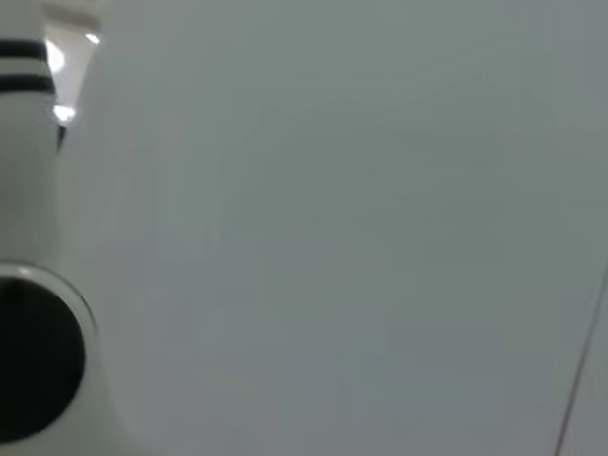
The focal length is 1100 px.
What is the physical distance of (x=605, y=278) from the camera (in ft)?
2.375

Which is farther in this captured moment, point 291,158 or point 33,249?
point 291,158

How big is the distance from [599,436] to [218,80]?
353 mm

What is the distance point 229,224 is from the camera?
75.6cm

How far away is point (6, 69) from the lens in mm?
382

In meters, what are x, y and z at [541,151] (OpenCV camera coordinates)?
(0.162, -0.052, 0.739)

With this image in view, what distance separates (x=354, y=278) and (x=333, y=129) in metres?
0.104

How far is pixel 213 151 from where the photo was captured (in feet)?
2.504

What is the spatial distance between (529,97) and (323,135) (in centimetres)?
14.4

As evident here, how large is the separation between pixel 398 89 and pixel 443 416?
225 mm

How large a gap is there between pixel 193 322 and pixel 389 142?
0.592 ft

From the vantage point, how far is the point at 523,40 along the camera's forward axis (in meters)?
0.751

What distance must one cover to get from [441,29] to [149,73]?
20.5 centimetres

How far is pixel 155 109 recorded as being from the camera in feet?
2.530

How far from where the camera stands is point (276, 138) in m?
0.760

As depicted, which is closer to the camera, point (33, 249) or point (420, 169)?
point (33, 249)

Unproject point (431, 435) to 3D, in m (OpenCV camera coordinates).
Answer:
(0.084, 0.137, 0.727)

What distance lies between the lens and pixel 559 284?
72.7 centimetres

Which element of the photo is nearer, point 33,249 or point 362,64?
point 33,249

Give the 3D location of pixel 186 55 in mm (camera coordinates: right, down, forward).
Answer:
(-82, -120, 774)

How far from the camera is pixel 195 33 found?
775mm
